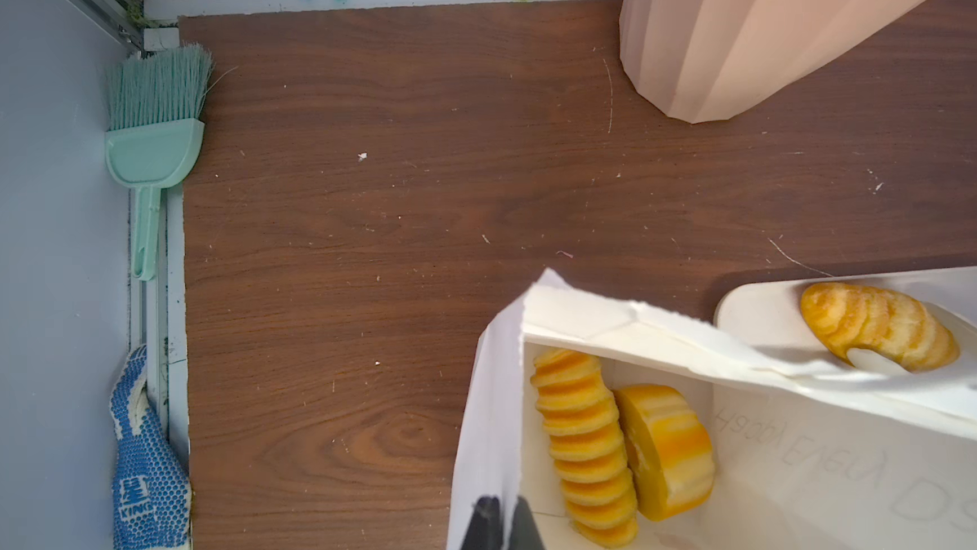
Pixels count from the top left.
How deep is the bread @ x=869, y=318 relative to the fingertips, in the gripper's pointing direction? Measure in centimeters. 19.4 centimeters
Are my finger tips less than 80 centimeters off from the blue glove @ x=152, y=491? yep
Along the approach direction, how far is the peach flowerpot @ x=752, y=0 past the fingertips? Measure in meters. 0.205 meters
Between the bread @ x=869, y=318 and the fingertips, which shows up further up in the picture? the bread @ x=869, y=318
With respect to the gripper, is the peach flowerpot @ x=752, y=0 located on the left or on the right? right
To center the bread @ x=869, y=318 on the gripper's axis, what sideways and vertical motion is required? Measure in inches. right: 11.8 inches / down: 2.9 inches
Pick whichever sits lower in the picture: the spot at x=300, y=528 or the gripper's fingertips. the spot at x=300, y=528
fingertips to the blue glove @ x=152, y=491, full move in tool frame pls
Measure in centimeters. left: 28.8 centimeters / down: 20.2 centimeters / forward: 14.6 centimeters
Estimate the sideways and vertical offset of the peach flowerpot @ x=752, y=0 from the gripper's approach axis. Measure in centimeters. right: 15.1 centimeters / up: 12.5 centimeters
